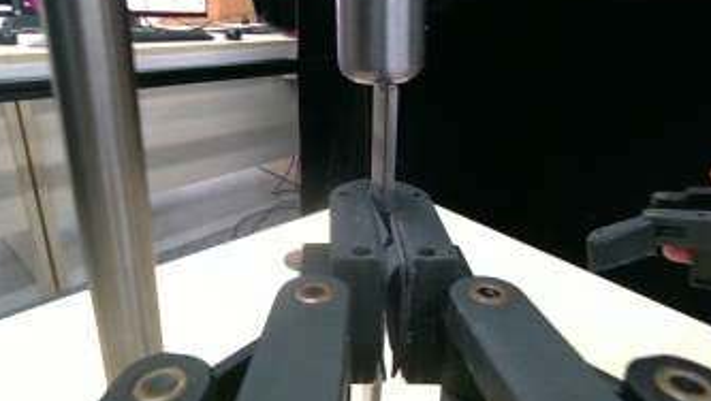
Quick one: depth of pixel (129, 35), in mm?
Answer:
That's 106 mm.
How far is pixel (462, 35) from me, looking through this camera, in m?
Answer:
I'd estimate 1.258 m.
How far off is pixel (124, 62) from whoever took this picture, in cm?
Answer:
Roughly 10.5 cm.
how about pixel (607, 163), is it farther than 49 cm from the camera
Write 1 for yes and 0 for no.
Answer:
1
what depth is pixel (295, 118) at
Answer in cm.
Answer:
Roughly 183.2 cm.
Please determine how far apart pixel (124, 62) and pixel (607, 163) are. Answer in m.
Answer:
My estimate is 1.192 m.
